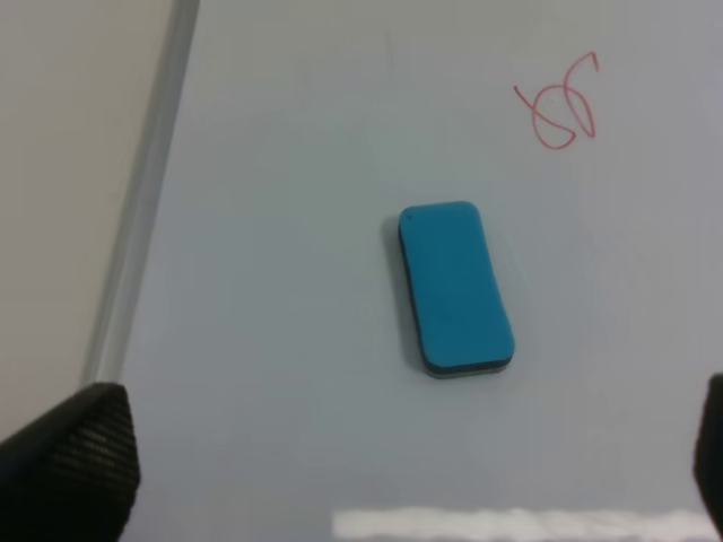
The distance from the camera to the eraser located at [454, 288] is 0.382 m.
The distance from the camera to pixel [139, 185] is 0.460 m.
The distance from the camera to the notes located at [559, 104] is 0.460 m.
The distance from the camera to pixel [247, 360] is 0.379 m.
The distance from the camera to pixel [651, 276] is 0.408 m.
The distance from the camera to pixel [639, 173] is 0.437 m.
